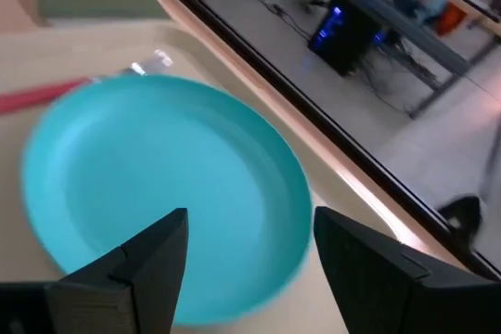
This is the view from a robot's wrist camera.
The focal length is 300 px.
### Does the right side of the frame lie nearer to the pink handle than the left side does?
No

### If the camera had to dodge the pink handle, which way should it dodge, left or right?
Right

